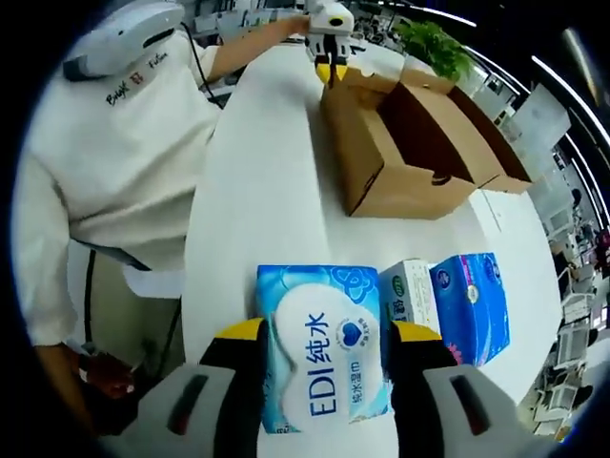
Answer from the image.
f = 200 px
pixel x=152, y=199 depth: 18.9 cm
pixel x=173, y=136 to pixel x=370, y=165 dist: 25.1 cm
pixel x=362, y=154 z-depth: 19.5 cm
